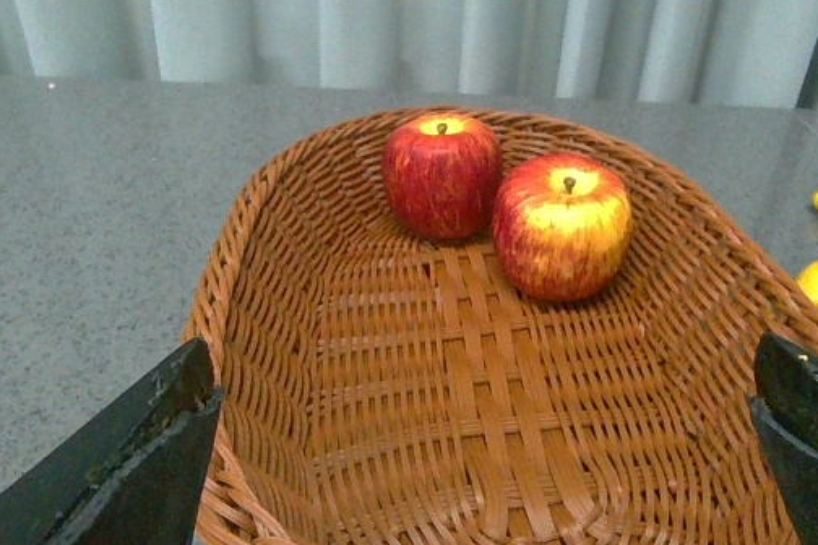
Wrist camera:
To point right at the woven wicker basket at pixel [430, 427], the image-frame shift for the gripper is down.
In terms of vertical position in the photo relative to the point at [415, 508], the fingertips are further up.
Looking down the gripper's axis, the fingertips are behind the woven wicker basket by 10.8 cm.
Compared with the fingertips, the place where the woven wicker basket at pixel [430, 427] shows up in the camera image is lower.
